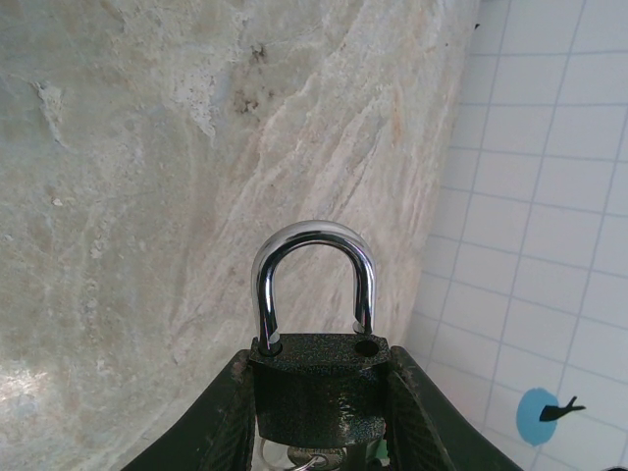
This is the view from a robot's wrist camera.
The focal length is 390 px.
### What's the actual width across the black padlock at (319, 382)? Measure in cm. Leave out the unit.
2.9

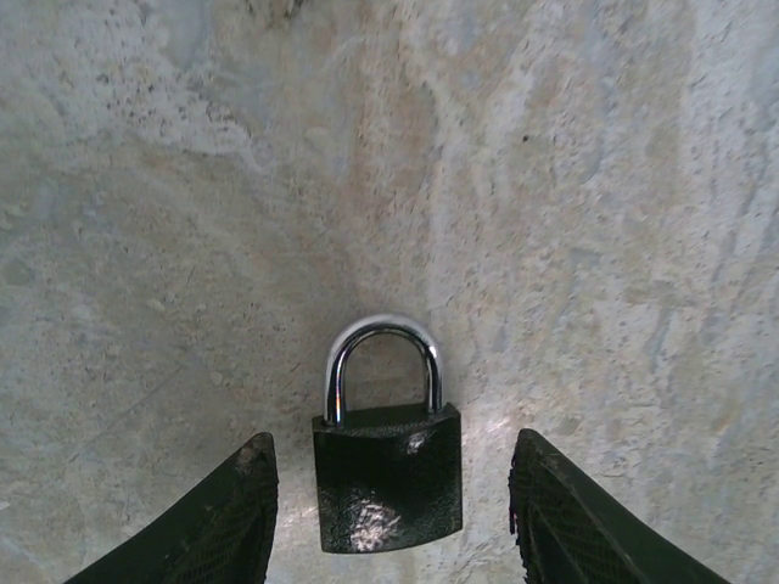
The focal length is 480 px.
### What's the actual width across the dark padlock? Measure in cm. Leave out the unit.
3.1

